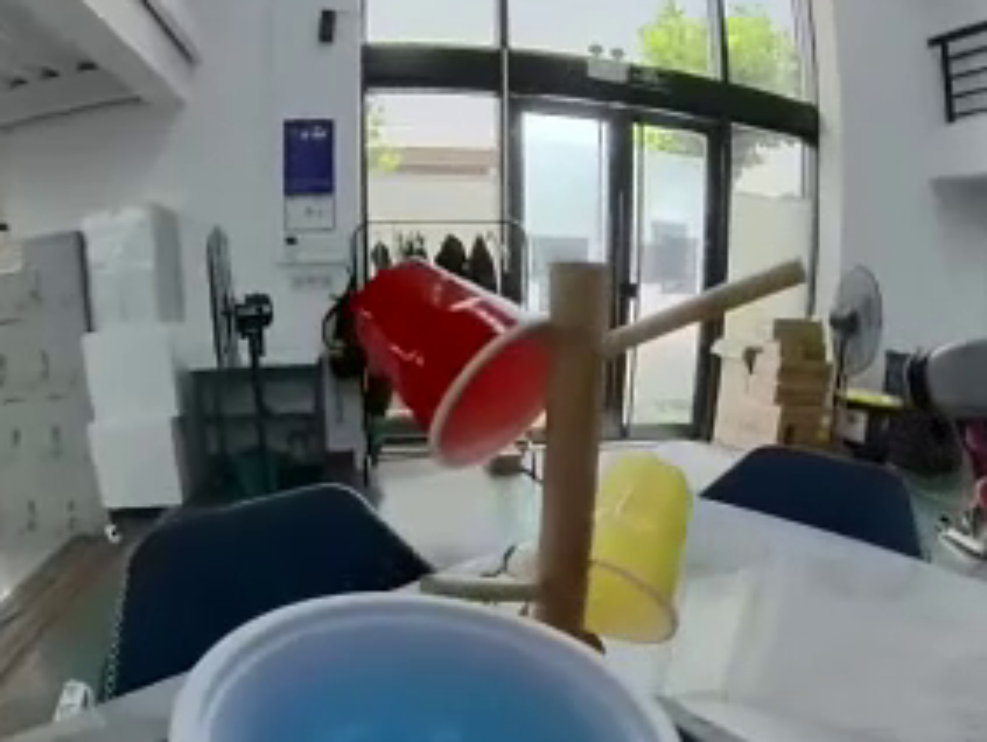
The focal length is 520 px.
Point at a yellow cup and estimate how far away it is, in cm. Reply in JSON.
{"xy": [645, 498], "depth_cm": 23.5}
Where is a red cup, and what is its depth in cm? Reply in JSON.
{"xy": [456, 351], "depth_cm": 19.2}
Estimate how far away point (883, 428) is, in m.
3.036
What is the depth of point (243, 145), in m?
2.781
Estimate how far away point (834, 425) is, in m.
3.264
